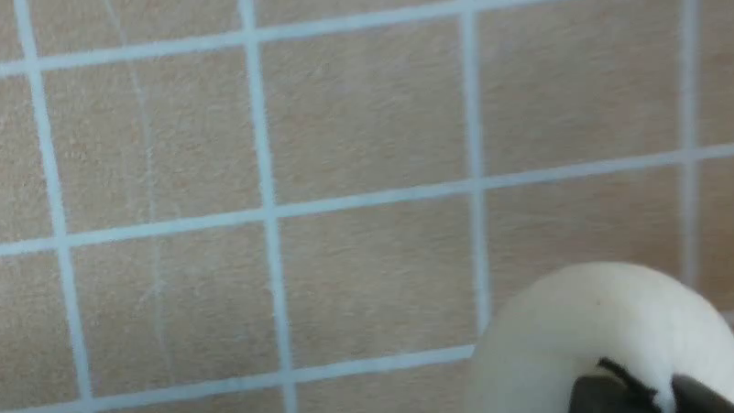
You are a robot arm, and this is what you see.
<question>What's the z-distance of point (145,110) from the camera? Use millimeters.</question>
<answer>184 millimeters</answer>
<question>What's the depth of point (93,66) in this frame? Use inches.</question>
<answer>7.1 inches</answer>
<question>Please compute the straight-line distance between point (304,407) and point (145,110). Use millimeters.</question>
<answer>79 millimeters</answer>
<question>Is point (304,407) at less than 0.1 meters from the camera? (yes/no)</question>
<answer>no</answer>
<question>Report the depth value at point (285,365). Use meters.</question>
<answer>0.195 meters</answer>
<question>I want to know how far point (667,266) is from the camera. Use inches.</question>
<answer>7.8 inches</answer>
